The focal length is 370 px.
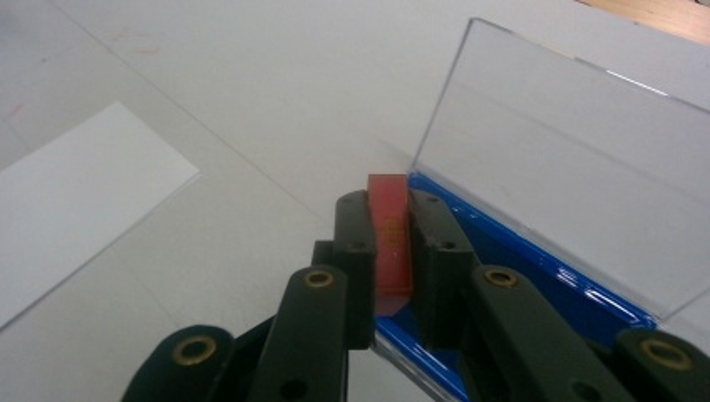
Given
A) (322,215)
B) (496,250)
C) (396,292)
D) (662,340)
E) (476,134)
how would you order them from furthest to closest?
(476,134) → (322,215) → (496,250) → (396,292) → (662,340)

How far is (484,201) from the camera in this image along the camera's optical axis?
21.3cm

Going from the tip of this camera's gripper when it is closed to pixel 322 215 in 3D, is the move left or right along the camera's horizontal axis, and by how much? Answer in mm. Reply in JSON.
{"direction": "left", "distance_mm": 28}

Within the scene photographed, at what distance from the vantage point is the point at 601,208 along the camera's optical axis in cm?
20.9

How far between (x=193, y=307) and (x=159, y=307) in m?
0.018

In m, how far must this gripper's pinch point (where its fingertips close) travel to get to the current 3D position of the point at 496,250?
0.097

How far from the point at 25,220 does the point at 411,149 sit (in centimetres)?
24.1

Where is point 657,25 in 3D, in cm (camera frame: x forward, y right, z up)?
(30.6, 25.6, 14.7)

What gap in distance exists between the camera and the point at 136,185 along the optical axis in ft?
0.753

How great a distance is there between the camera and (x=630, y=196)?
0.695 feet

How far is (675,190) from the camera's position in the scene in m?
0.213

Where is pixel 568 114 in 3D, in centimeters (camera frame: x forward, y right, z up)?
(24.6, 14.6, 5.8)

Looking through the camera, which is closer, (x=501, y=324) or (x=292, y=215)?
(x=501, y=324)

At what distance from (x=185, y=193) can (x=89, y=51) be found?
187 millimetres

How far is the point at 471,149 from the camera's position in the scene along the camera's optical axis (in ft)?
0.766

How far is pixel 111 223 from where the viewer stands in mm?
215

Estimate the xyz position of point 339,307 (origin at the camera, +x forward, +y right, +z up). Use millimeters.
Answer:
(63, -3, -19)

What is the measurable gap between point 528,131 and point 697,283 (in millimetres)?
120

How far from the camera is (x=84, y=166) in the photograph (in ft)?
0.783

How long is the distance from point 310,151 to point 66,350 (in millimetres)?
167

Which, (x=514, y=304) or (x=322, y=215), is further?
(x=322, y=215)

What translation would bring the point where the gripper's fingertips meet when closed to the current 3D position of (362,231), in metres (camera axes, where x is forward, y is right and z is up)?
(-0.027, -0.007, -0.001)

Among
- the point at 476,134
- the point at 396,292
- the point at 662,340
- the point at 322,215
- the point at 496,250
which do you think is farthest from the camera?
the point at 476,134

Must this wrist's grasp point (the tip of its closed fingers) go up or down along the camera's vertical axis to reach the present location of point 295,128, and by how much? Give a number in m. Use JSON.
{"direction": "up", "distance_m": 0.056}

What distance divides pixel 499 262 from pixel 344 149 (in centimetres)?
11.6

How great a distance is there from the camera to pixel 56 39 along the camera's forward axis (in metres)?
0.313

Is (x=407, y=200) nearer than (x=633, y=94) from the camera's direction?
Yes
